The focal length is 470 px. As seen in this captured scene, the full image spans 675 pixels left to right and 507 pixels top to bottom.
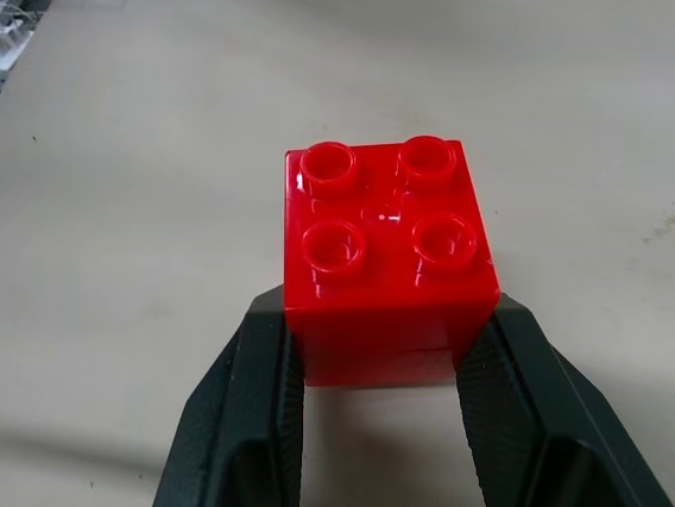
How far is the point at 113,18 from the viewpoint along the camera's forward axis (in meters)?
0.193

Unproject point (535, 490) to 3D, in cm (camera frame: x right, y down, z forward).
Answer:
(2.6, 3.2, 6.3)

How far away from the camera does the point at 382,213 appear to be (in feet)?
0.254

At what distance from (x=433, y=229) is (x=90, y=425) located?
0.091 meters

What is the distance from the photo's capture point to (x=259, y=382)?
0.064 meters

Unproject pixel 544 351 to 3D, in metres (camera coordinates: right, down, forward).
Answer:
(0.030, 0.014, 0.069)

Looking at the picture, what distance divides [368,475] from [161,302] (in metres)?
0.067

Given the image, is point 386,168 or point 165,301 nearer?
point 386,168

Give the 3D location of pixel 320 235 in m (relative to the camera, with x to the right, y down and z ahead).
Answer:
(-0.003, -0.003, 0.072)

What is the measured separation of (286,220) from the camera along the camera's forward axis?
0.078m

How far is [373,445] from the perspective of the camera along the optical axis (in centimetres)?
9.9

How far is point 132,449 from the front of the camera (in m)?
0.105

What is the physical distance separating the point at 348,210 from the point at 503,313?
0.030m

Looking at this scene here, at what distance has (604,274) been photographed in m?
0.123

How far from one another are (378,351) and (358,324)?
1.1 cm

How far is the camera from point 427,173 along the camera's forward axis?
0.077m

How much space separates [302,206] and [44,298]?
0.089m

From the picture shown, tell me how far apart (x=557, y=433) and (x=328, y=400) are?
0.055 m

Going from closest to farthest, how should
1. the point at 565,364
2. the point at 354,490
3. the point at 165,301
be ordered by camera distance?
the point at 565,364 → the point at 354,490 → the point at 165,301

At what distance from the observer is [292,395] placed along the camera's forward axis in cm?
7.2

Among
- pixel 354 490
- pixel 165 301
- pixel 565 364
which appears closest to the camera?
pixel 565 364

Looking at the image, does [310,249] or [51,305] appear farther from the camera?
[51,305]
